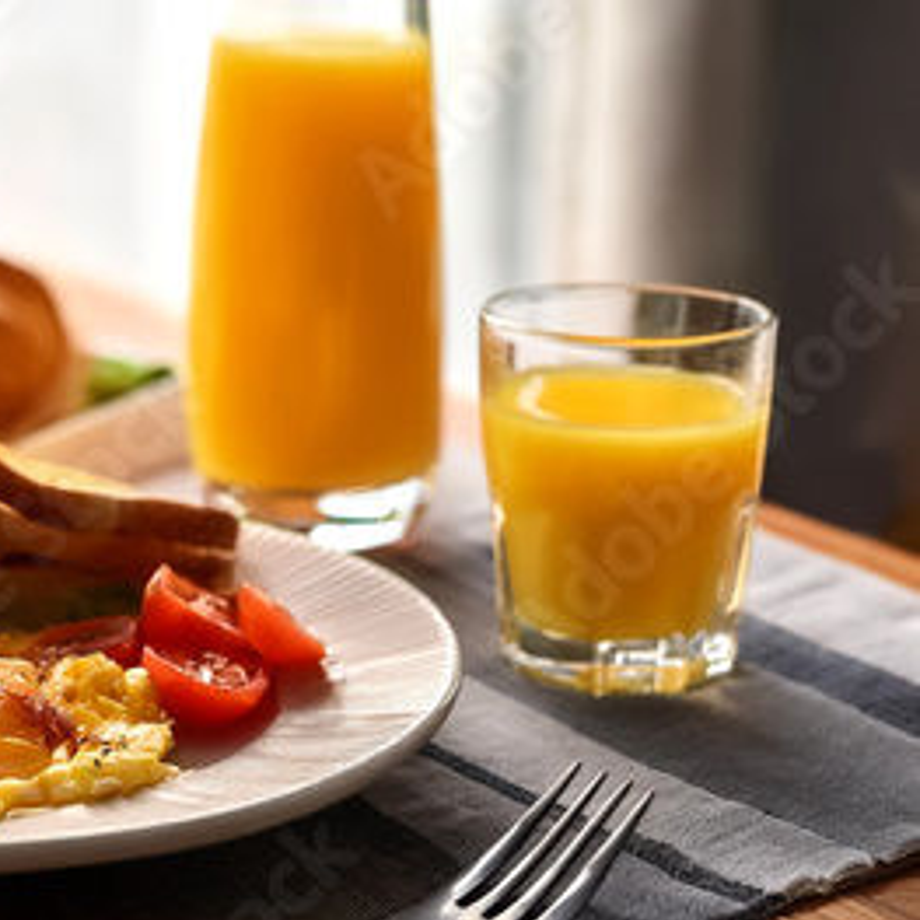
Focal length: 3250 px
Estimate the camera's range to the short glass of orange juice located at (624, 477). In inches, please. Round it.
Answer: Depth: 36 inches.
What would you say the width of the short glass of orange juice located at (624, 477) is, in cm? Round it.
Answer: 8 centimeters, roughly.
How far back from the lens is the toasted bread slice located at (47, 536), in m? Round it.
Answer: Somewhere near 0.93 meters.
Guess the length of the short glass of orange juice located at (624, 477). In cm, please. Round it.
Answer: I make the short glass of orange juice located at (624, 477) about 11 centimeters.
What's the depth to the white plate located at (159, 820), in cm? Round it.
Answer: Around 77 centimeters.
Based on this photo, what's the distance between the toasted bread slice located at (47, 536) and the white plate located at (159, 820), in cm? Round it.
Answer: roughly 17 centimeters
